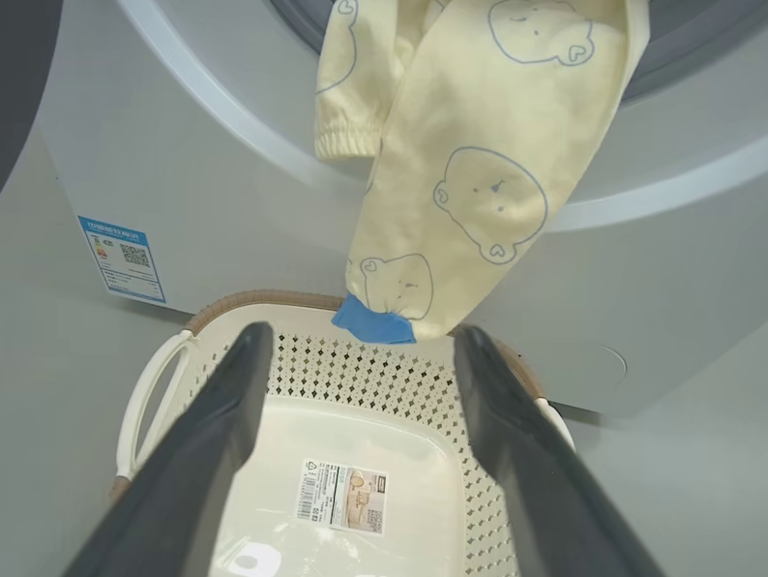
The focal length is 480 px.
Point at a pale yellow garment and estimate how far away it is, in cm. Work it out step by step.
Location: (472, 85)
Endpoints: (325, 40), (576, 183)
Apparent size = √((576 − 325)² + (183 − 40)²) = 289 px
Actual size ≈ 16.3 cm
Depth = focal length × actual size / apparent size = 480 × 16.3 / 289 = 27.1 cm
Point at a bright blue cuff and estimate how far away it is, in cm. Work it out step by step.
Location: (377, 327)
Endpoints: (338, 310), (413, 342)
Apparent size = √((413 − 338)² + (342 − 310)²) = 82 px
Actual size ≈ 6.4 cm
Depth = focal length × actual size / apparent size = 480 × 6.4 / 82 = 37.5 cm
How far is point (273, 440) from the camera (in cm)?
45.9
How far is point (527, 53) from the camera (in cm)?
26.3
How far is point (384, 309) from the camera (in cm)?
36.3
